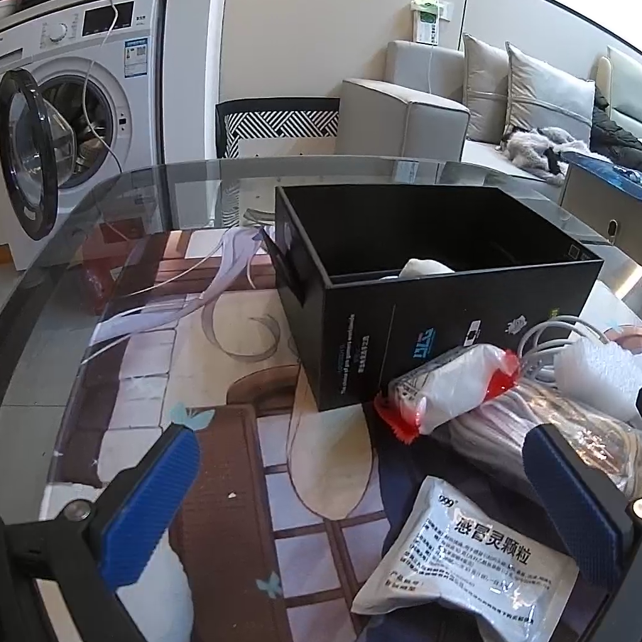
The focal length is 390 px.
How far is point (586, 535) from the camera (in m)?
0.064
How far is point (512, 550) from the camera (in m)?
0.125
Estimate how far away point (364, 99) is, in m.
1.170
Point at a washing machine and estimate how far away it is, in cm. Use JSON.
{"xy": [70, 111], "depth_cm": 74.5}
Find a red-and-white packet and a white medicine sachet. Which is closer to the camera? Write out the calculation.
Red-and-white packet: at (447, 387), depth ≈ 14.4 cm
White medicine sachet: at (466, 570), depth ≈ 11.9 cm
Compare the depths: 11.9 < 14.4
Closer to the camera: white medicine sachet
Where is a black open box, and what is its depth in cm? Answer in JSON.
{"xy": [453, 299], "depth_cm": 17.0}
